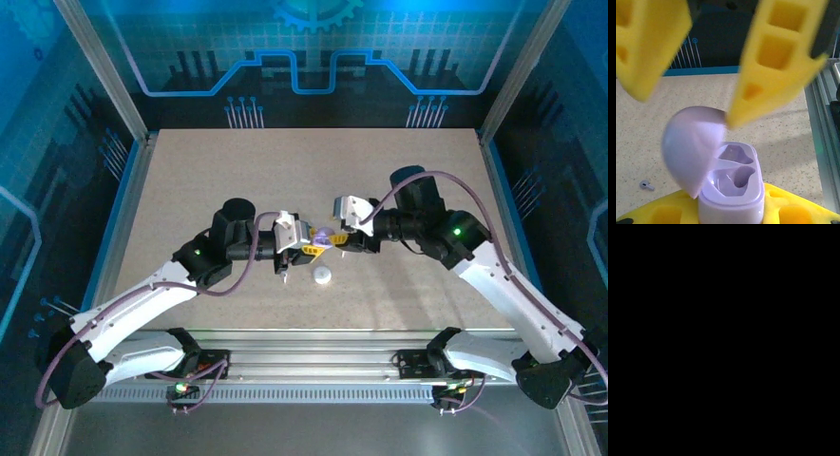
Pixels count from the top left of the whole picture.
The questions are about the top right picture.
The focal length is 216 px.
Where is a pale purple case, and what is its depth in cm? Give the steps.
Location: (731, 207)
Opposite edges: (698, 196), (764, 196)
Apparent size = 764 - 698 = 66 px
Physical size ≈ 1.8 cm
Depth = focal length * physical size / apparent size = 216 * 1.8 / 66 = 5.9 cm
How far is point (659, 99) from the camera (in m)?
0.629
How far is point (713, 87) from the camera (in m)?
0.635
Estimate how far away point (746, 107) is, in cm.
7.2
